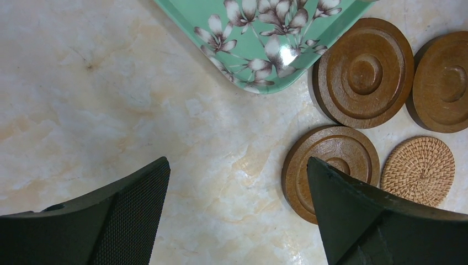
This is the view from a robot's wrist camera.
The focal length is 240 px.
Prompt: what sideways move puts the gripper in line with the brown coaster @ 363,74, in inches?
Response: Right: 5.0 inches

Prompt: Are my fingertips within 6 inches of the woven tan coaster @ 418,174?
Response: Nope

Prompt: How far must the arm move sideways so the gripper is aligned with the green floral tray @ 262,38, in inches?
Response: Right: 0.9 inches

Prompt: In the approach direction, what's the distance between the fingertips and the green floral tray, in inches?
Response: 5.0 inches

